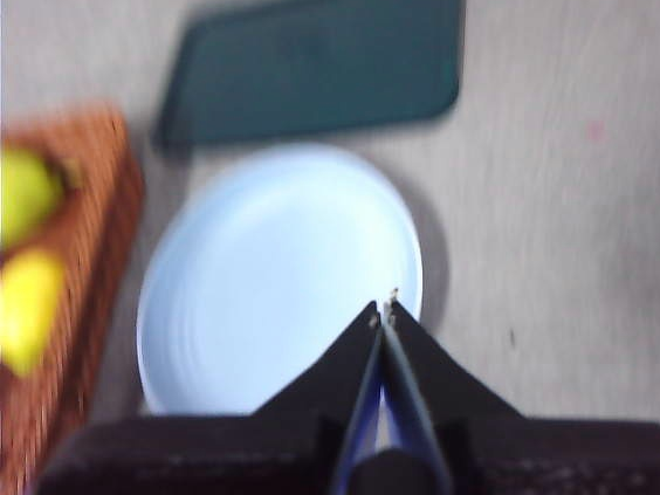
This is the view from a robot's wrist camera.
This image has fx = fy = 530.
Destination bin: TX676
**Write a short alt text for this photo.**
A black gripper hovers over a light blue plate on a grey surface, near a dark green tray and a brown basket.

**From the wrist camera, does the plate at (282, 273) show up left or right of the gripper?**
left

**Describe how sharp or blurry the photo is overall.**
blurry and out of focus

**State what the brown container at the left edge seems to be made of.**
woven wicker or a similar material

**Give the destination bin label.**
TX676

